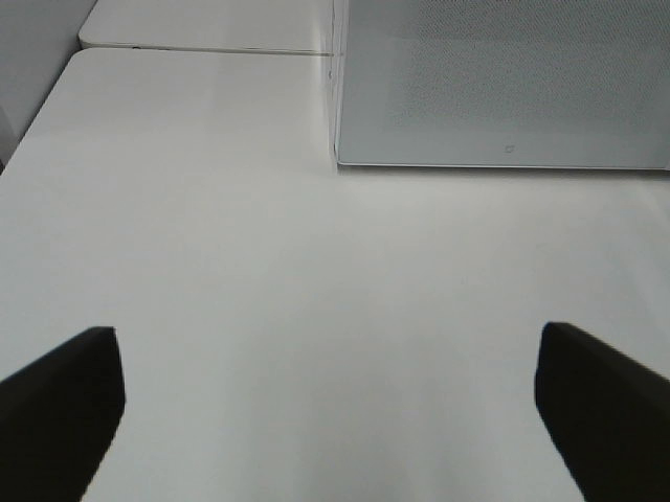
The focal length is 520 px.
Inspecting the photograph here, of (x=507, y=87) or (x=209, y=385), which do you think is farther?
(x=507, y=87)

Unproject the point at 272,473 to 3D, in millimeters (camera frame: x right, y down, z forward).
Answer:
(-39, 159, 337)

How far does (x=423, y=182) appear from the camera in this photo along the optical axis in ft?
1.714

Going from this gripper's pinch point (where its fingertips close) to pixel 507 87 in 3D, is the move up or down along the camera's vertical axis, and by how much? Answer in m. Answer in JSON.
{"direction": "up", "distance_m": 0.155}

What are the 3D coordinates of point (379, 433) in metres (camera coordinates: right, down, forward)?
(0.032, 0.141, 0.356)

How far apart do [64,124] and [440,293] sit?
1.447 ft

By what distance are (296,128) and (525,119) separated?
239 mm

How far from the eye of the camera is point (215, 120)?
0.583 meters

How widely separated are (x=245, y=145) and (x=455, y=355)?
0.309 m

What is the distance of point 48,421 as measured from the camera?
9.1 centimetres

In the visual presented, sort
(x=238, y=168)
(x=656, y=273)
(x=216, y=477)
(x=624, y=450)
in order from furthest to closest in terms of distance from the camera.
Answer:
(x=238, y=168)
(x=656, y=273)
(x=216, y=477)
(x=624, y=450)

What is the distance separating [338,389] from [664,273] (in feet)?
0.997

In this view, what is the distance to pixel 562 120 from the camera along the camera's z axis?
480mm

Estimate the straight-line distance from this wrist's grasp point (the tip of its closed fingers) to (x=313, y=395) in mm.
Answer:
267

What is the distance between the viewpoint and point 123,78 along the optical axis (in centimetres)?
63.2

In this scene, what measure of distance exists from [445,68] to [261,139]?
0.216 metres

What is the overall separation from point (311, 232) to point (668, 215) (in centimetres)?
34.2

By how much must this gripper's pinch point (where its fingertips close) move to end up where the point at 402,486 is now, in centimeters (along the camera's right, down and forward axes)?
(4.5, 13.4, 21.3)

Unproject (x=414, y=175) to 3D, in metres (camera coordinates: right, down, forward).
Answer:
(0.083, -0.054, 0.529)

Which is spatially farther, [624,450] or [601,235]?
[601,235]

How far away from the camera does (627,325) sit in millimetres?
417

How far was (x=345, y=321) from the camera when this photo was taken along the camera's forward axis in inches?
16.30

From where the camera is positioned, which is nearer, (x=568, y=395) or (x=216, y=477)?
(x=568, y=395)

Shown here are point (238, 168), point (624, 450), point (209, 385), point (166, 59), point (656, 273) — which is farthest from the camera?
point (166, 59)

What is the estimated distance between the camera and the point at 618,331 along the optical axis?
0.414 metres

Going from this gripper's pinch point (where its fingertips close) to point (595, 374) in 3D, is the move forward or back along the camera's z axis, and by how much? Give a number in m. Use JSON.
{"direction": "back", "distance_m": 0.022}

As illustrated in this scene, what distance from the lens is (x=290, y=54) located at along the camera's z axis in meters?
0.679
